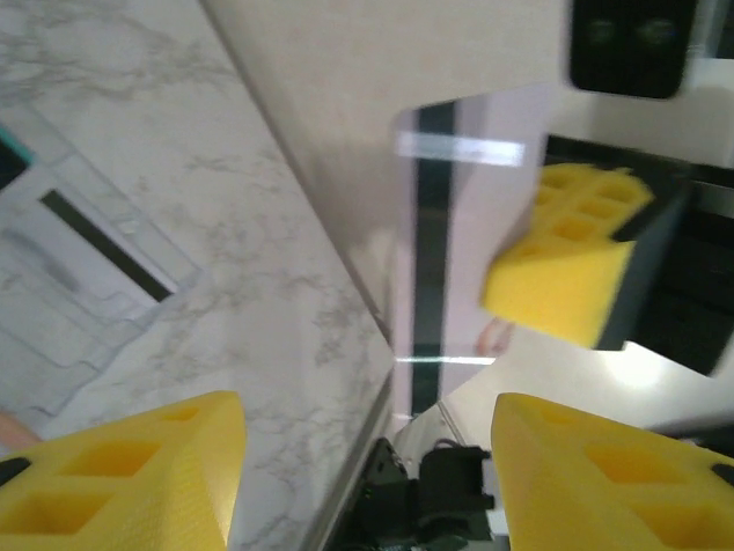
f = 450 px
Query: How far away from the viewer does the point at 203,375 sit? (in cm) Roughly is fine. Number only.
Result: 39
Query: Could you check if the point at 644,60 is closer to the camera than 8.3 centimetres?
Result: nope
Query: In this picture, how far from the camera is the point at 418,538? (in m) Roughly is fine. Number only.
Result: 0.44
